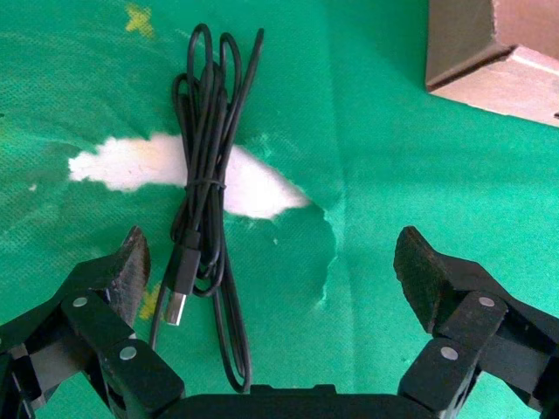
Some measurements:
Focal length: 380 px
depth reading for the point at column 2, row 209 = 218mm
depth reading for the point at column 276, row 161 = 282mm
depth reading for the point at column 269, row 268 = 279mm
